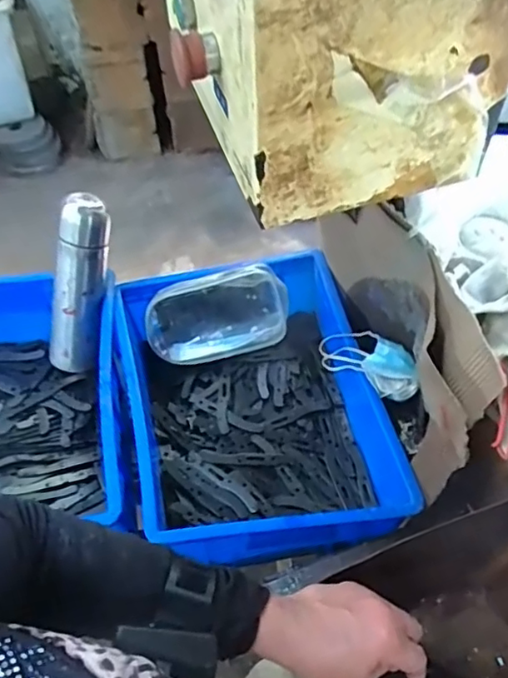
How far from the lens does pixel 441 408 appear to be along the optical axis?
54.7 cm

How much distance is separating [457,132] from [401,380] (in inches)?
11.67

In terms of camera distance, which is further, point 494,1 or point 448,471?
point 448,471

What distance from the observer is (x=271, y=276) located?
82.2cm

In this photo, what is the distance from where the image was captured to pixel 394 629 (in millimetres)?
408

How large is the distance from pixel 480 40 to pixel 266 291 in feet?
1.428

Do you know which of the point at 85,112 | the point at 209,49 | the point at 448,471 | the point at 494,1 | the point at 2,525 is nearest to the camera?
the point at 2,525

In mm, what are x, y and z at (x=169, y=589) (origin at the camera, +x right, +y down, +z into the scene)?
(-61, 177, 395)

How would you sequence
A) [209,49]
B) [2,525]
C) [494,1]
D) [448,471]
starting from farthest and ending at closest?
[448,471] > [209,49] > [494,1] > [2,525]

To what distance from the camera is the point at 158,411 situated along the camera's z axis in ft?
2.560

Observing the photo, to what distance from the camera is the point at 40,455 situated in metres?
0.774

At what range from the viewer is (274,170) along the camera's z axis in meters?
0.456

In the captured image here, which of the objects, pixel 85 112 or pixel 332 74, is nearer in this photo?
pixel 332 74

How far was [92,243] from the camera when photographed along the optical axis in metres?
0.765

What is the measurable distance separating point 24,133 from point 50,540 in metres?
1.946

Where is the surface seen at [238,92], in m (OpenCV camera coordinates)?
(-0.010, -0.171, 0.450)

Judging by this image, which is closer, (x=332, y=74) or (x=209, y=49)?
(x=332, y=74)

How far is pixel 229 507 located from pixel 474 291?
0.376 meters

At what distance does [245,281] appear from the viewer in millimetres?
817

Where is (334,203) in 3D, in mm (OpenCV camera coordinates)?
(66, -106, 496)

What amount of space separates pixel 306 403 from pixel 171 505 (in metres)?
0.233

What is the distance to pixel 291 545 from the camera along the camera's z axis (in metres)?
0.626

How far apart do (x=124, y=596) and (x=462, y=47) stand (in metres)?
0.437
